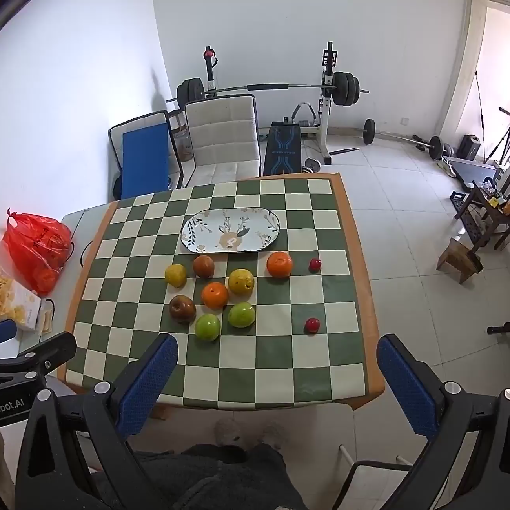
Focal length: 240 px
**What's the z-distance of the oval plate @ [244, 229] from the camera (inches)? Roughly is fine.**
Approx. 26in

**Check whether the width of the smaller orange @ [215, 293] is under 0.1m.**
Yes

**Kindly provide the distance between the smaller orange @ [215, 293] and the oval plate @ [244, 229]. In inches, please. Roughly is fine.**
Approx. 9in

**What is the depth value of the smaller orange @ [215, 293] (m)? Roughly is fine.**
Approx. 0.52m

